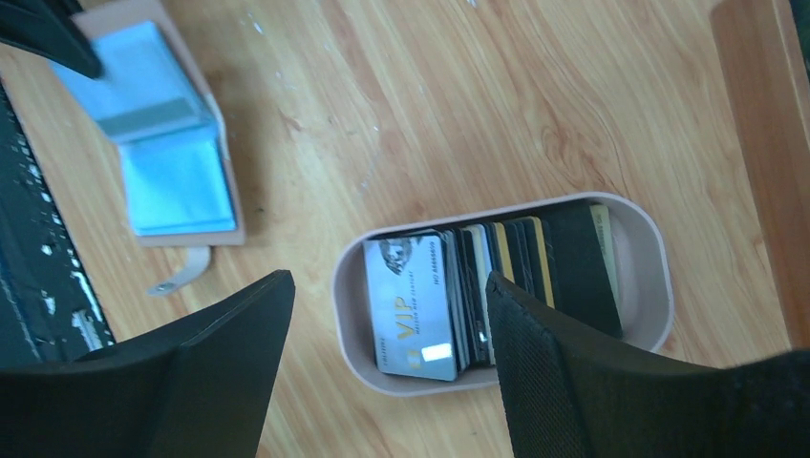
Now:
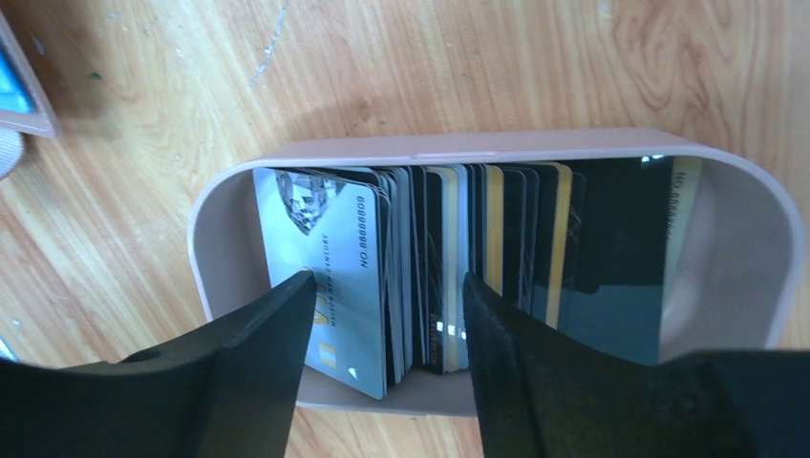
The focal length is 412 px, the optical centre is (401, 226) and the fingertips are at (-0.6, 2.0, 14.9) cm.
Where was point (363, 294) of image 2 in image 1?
[436, 304]
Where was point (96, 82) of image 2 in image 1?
[260, 214]
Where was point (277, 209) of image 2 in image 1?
[379, 263]
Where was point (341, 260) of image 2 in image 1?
[421, 284]
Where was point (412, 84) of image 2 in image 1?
[445, 192]
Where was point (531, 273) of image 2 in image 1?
[532, 284]
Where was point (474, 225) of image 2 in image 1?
[493, 258]
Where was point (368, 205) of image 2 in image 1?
[436, 246]
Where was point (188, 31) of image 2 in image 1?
[318, 179]
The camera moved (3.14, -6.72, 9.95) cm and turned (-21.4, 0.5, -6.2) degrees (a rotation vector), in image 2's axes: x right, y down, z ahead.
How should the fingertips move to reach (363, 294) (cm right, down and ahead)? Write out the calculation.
Same point in image 1: (436, 304)
Lens distortion: small
With the camera's turn undone = (436, 304) rotated by (21.4, -0.5, 6.2) degrees = (432, 152)
Disparity in y = 152 − 294 = -142 px
Pixels from centre = 152 − 226 = -74 px
Depth = (focal length × move down − pixels from centre × move ahead) ÷ disparity = (412 × (-6.72) − (-74) × 9.95) ÷ (-142) = (-2768.64 − (-736.3)) ÷ (-142) = -2032.34 ÷ (-142) = 14.3 cm
Right of the camera = (x − centre x) × depth ÷ focal length = (363 − 401) × 14.3 ÷ 412 = -1.3 cm
Down from the camera = (y − centre y) × depth ÷ focal length = (294 − 226) × 14.3 ÷ 412 = 2.4 cm
Offset = (right, down, depth) − fingertips = (-1.3, 2.4, 14.3) − (-0.6, 2.0, 14.9) = (-0.7, 0.4, -0.6) cm
Would the fingertips close on that exact spot? yes
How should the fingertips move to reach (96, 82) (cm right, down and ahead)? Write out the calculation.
Same point in image 1: (260, 214)
Lens distortion: small
With the camera's turn undone = (260, 214) rotated by (21.4, -0.5, 6.2) degrees = (254, 33)
Disparity in x = 254 − 96 = 158 px
Pixels from centre = 254 − 401 = -147 px
Depth = (focal length × move right − pixels from centre × move ahead) ÷ disparity = (412 × 3.14 − (-147) × 9.95) ÷ 158 = (1293.68 − (-1462.65)) ÷ 158 = 2756.33 ÷ 158 = 17.4 cm
Right of the camera ≈ -13.0 cm
Down from the camera ≈ -6.2 cm
Offset = (right, down, depth) − fingertips = (-13.0, -6.2, 17.4) − (-0.6, 2.0, 14.9) = (-12.4, -8.2, 2.5) cm
Would the fingertips close on that exact spot? no
